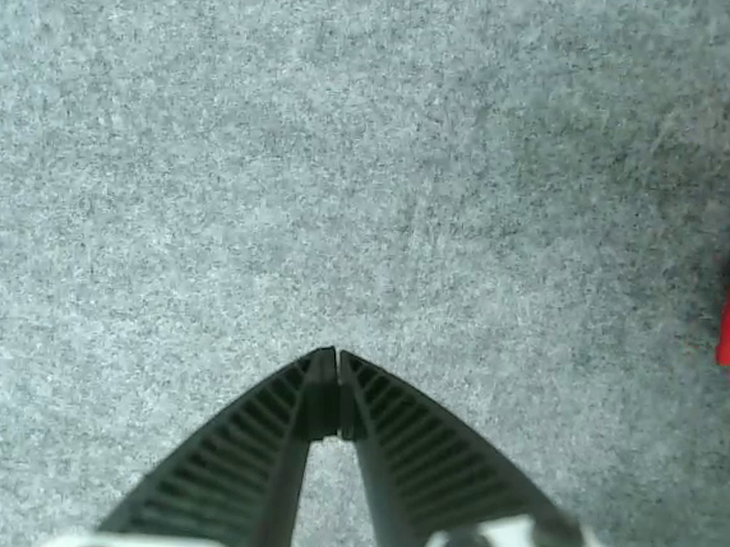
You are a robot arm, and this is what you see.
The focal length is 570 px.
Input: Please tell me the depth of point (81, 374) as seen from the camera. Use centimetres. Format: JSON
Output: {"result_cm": 27.4}
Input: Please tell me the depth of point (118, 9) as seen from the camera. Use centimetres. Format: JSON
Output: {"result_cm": 25.1}
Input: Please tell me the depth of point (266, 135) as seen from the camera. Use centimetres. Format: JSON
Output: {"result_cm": 25.2}
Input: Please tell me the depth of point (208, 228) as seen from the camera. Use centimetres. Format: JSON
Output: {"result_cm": 26.0}
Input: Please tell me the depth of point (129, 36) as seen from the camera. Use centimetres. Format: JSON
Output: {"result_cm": 25.2}
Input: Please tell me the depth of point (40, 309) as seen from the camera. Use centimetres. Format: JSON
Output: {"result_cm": 27.2}
